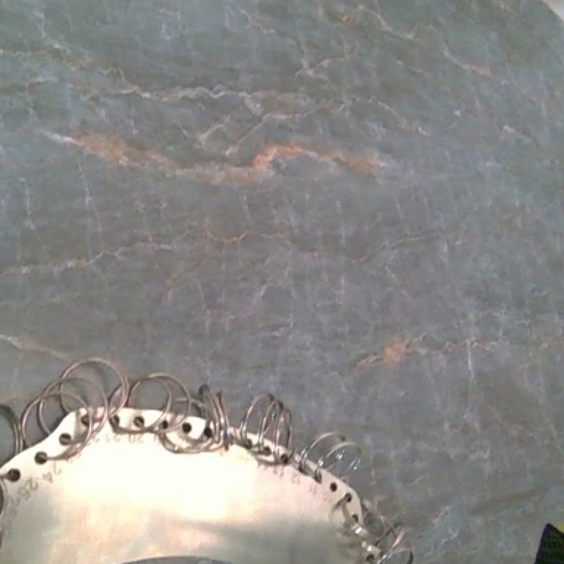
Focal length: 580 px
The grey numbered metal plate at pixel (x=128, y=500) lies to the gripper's left.
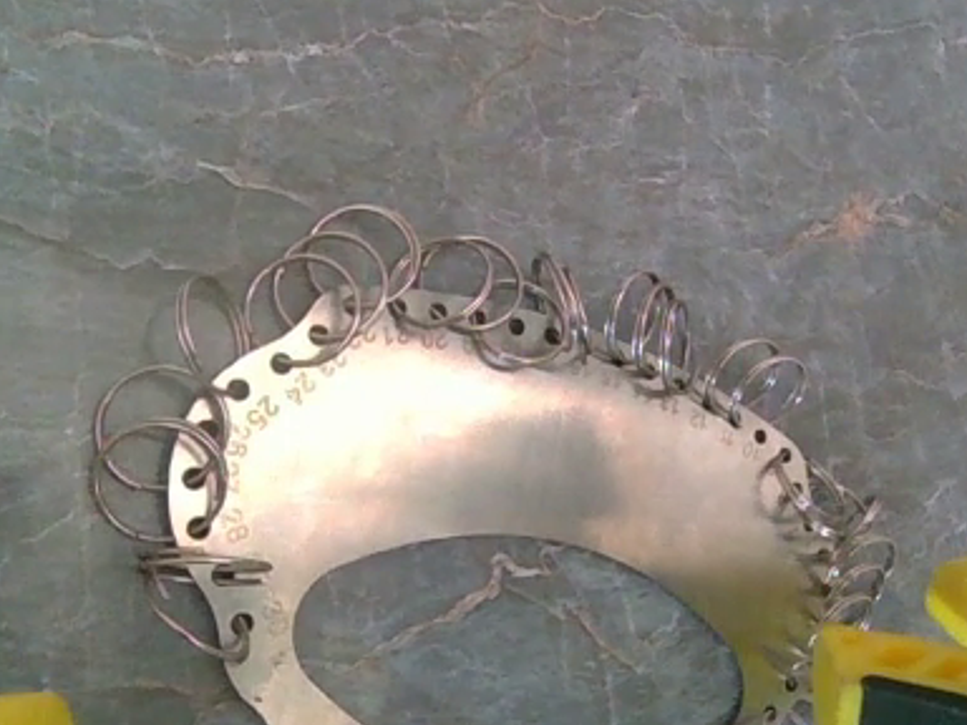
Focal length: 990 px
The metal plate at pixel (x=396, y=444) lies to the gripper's left.
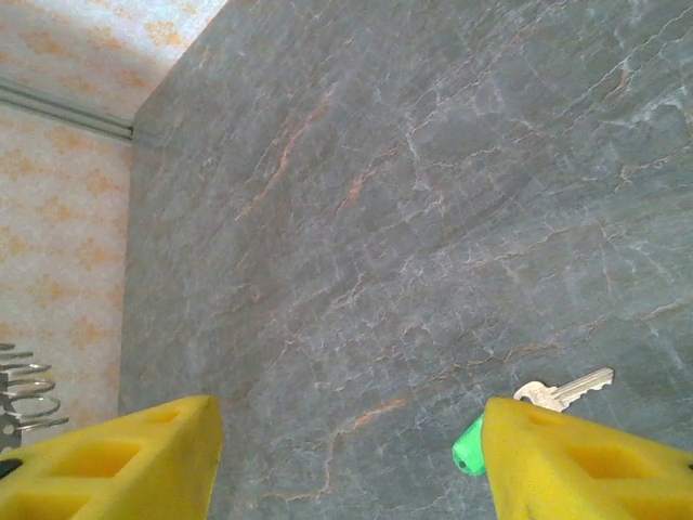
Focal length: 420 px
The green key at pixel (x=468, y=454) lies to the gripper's right.
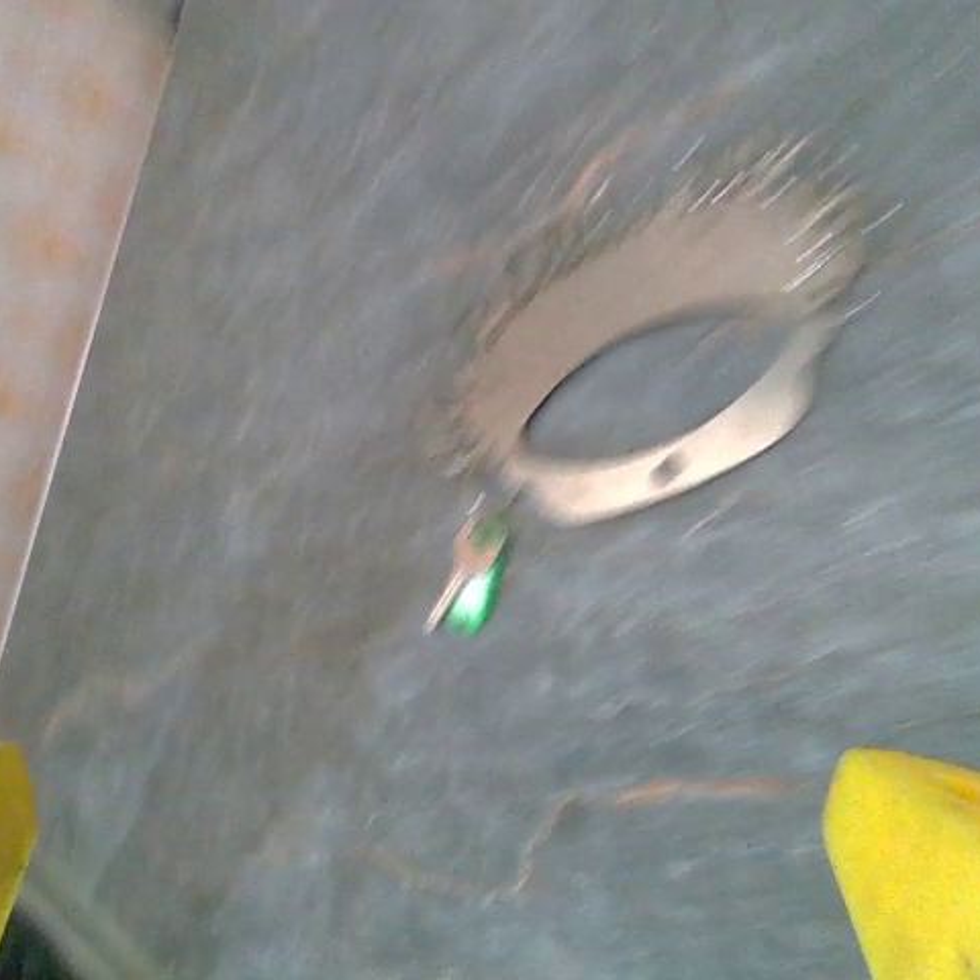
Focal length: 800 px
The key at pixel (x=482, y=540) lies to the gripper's right.
